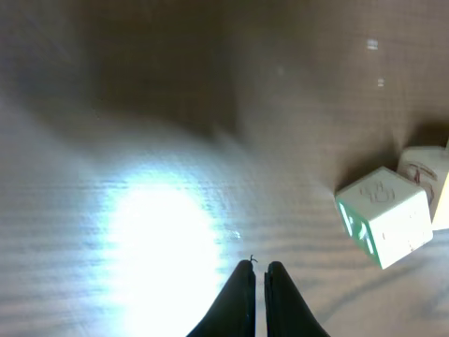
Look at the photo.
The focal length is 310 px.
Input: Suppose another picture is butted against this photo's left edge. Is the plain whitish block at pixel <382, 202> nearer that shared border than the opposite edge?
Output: No
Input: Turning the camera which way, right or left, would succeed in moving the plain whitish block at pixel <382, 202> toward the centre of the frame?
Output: Right
